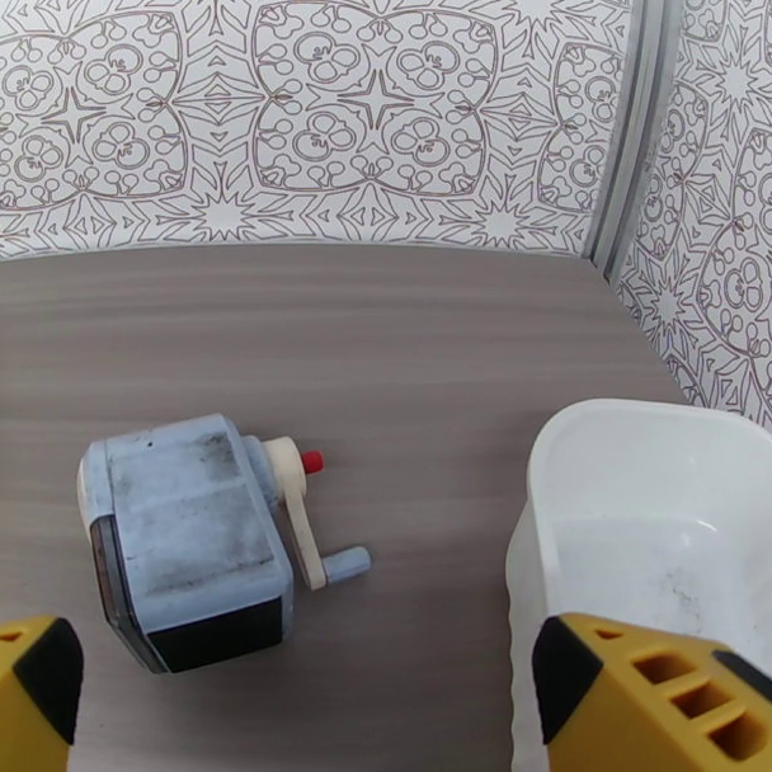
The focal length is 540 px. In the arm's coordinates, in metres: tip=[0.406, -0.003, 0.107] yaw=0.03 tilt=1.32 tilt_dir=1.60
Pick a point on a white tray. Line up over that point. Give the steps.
White tray: at (639, 508)
Spot straight below the gripper: (323, 743)
Gap right in the image ≈ 0.153 m
Gap up in the image ≈ 0.088 m
Image right, in the arm's axes = (cos(yaw), sin(yaw)) = (cos(0.03), sin(0.03)) = (1.000, 0.030)
Image up, in the arm's axes = (-sin(yaw), cos(yaw)) = (-0.030, 1.000)
Move = gap right × image right + gap up × image up = 0.153 × (1.000, 0.030) + 0.088 × (-0.030, 1.000) = (0.150, 0.093) m
New position = tip + move = (0.406, -0.003) + (0.150, 0.093) = (0.556, 0.090) m
Distance to move = √(0.150² + 0.093²) = 0.176 m
Lined up already (within 0.02 m)? 0.176 ≥ 0.02, so no
